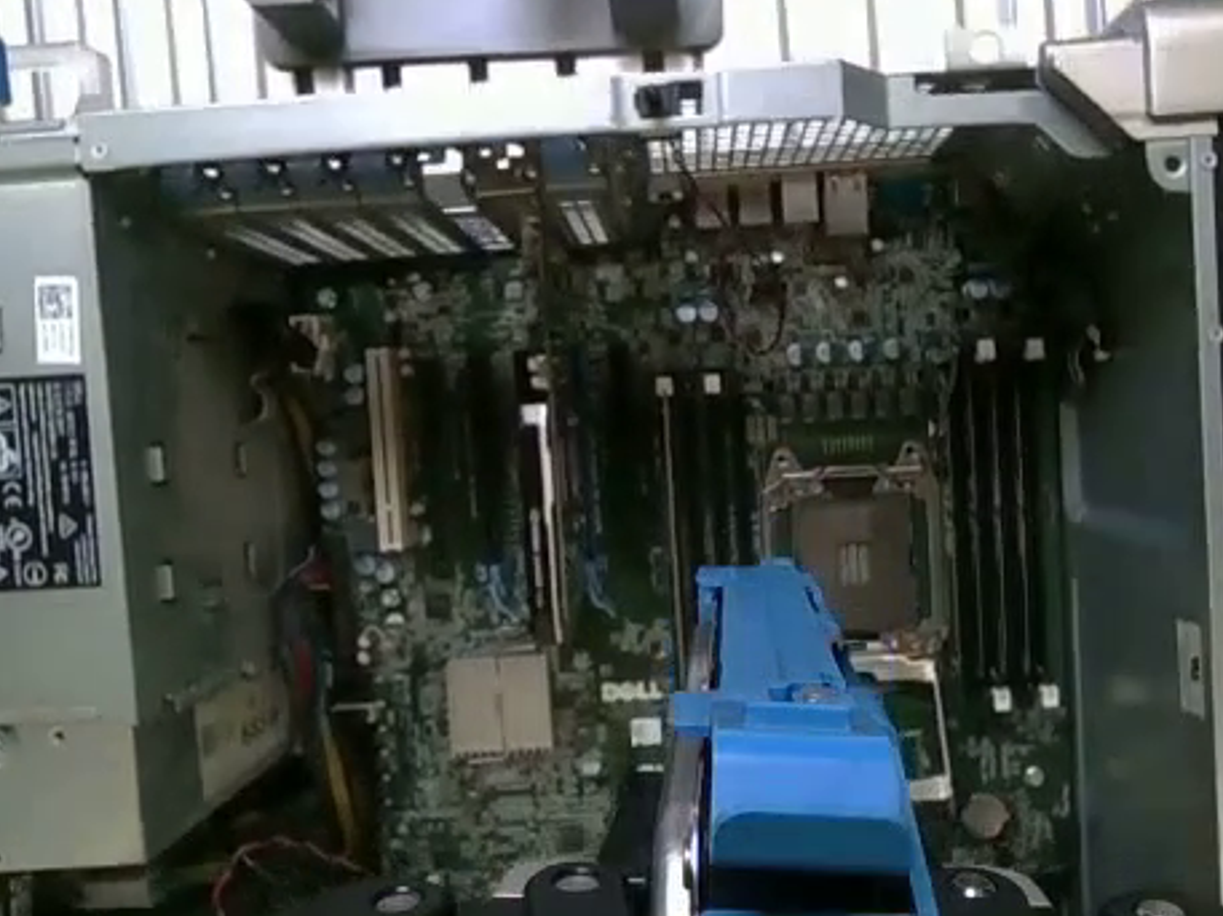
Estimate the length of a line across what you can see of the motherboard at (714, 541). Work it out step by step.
Real size: about 32.0 cm
Edge pixels: (326, 544), (1059, 540)
Size in the image = sqrt((1059 - 326)^2 + (544 - 540)^2) = 733 px
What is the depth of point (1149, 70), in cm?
30.6
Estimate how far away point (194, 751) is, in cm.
35.8
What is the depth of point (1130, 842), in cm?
41.3
